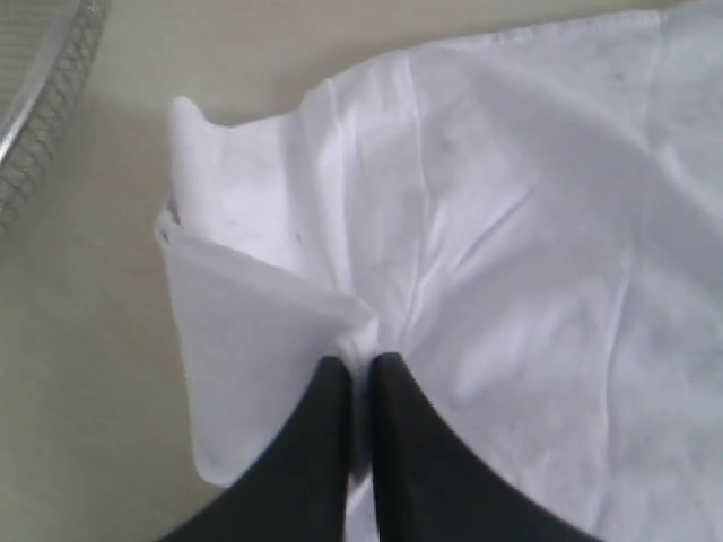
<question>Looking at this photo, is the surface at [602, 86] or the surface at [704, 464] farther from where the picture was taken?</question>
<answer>The surface at [602, 86]</answer>
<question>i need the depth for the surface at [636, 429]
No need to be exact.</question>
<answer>7 inches</answer>
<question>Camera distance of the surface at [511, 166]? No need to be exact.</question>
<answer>9 inches</answer>
